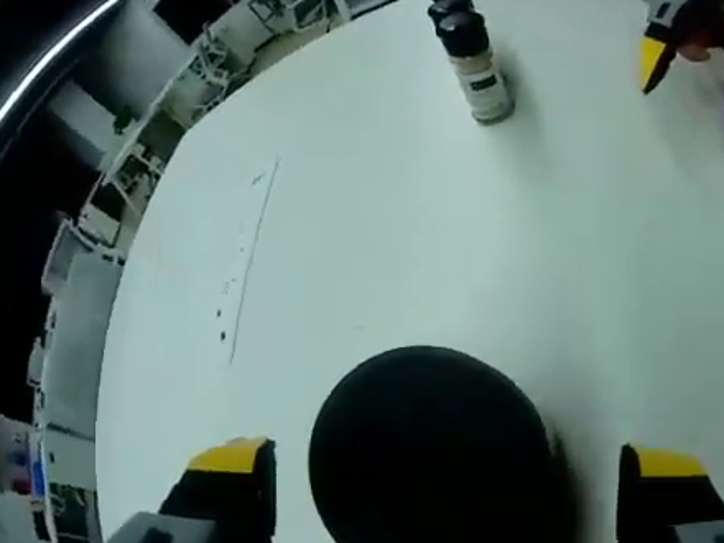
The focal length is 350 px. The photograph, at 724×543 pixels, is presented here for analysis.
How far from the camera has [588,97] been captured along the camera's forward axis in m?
0.250

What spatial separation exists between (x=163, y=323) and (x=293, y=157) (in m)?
0.321

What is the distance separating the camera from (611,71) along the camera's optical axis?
0.815ft

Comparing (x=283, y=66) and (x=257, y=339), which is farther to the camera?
(x=283, y=66)

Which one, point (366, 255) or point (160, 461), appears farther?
point (160, 461)

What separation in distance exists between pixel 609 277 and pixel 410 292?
0.147 metres

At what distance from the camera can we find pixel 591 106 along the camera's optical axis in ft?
0.804

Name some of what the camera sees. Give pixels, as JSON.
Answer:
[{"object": "round lid", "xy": [431, 473]}]

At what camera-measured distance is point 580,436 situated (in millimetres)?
158

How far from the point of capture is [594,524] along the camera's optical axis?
12.8cm

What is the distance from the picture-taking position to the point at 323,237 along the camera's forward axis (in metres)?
0.346

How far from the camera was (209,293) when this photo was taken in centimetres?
42.8

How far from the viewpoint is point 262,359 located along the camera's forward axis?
0.324 meters

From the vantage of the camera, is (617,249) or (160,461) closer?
(617,249)

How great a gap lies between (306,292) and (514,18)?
0.466m

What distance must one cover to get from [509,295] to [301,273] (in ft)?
0.655

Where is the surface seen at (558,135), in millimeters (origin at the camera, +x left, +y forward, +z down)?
(-165, 252, -123)

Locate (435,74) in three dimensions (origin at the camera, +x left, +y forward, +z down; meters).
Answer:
(-0.080, 0.381, -0.250)
